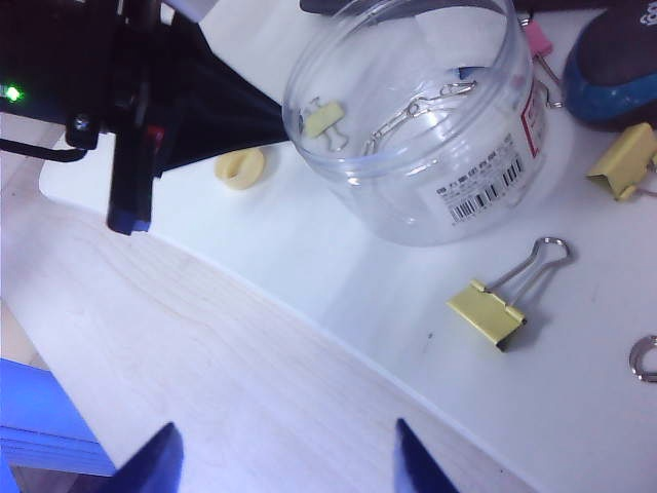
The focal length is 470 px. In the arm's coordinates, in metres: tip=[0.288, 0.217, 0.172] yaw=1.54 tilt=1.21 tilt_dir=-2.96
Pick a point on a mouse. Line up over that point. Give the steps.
Mouse: at (619, 64)
Going straight down, the gripper lands at: (443, 491)
Gap right in the image ~ 0.094 m
Gap up in the image ~ 0.129 m
Image right, in the arm's axes = (cos(yaw), sin(yaw)) = (cos(1.54), sin(1.54)) = (0.031, 1.000)
Image up, in the arm's axes = (-sin(yaw), cos(yaw)) = (-1.000, 0.031)
Move = gap right * image right + gap up * image up = 0.094 * (0.031, 1.000) + 0.129 * (-1.000, 0.031) = (-0.126, 0.098) m
Target = tip + move = (0.288, 0.217) + (-0.126, 0.098) = (0.162, 0.315) m
Length of the move = sqrt((-0.126)**2 + 0.098**2) = 0.160 m
Lined up before moving (within 0.02 m)? 0.160 >= 0.02, so no
